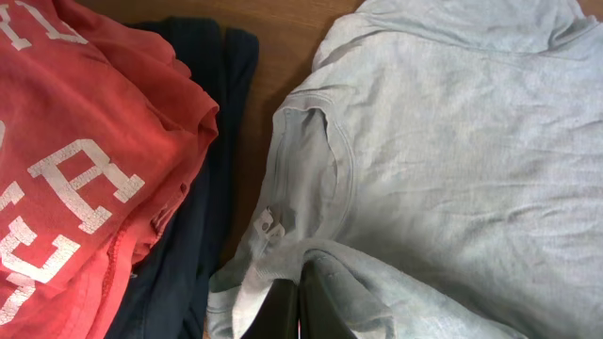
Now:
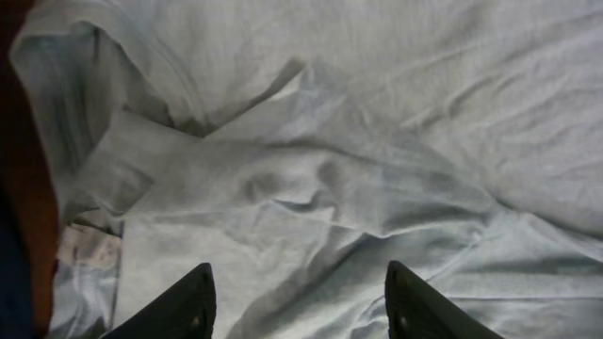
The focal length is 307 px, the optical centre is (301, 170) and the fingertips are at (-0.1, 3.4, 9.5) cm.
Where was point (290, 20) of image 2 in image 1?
[421, 136]
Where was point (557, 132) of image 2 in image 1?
[584, 256]
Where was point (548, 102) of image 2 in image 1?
[581, 234]
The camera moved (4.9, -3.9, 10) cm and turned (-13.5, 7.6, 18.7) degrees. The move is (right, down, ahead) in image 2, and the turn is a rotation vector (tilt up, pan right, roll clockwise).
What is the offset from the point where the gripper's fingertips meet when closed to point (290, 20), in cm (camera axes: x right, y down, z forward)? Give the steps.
In image 1: (421, 136)
Lens distortion: small
Corrected for the turn = (421, 136) rotated by (13.5, -7.6, -18.7) degrees = (354, 31)
Disparity in x = 354 − 290 = 64 px
Pixels from centre = 354 − 301 = 53 px
Depth = (focal length × move right − pixels from centre × move ahead) ÷ disparity = (307 × 4.9 − 53 × 10) ÷ 64 = (1504.3 − 530) ÷ 64 = 974.3 ÷ 64 = 15.2 cm
Right of the camera = (x − centre x) × depth ÷ focal length = (290 − 301) × 15.2 ÷ 307 = -0.5 cm
Down from the camera = (y − centre y) × depth ÷ focal length = (20 − 170) × 15.2 ÷ 307 = -7.4 cm
From the fingertips = (right, down, depth) − fingertips = (-0.5, -7.4, 15.2) − (-0.1, 3.4, 9.5) = (-0.4, -10.8, 5.7) cm
Between the fingers? no
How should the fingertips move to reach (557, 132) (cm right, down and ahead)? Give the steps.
In image 1: (584, 256)
Lens distortion: small
Corrected for the turn = (584, 256) rotated by (13.5, -7.6, -18.7) degrees = (516, 100)
Disparity in x = 516 − 557 = -41 px
Pixels from centre = 516 − 301 = 215 px
Depth = (focal length × move right − pixels from centre × move ahead) ÷ disparity = (307 × 4.9 − 215 × 10) ÷ (-41) = (1504.3 − 2150) ÷ (-41) = -645.7 ÷ (-41) = 15.7 cm
Right of the camera = (x − centre x) × depth ÷ focal length = (557 − 301) × 15.7 ÷ 307 = 13.1 cm
Down from the camera = (y − centre y) × depth ÷ focal length = (132 − 170) × 15.7 ÷ 307 = -1.9 cm
From the fingertips = (right, down, depth) − fingertips = (13.1, -1.9, 15.7) − (-0.1, 3.4, 9.5) = (13.2, -5.3, 6.2) cm
Between the fingers? no
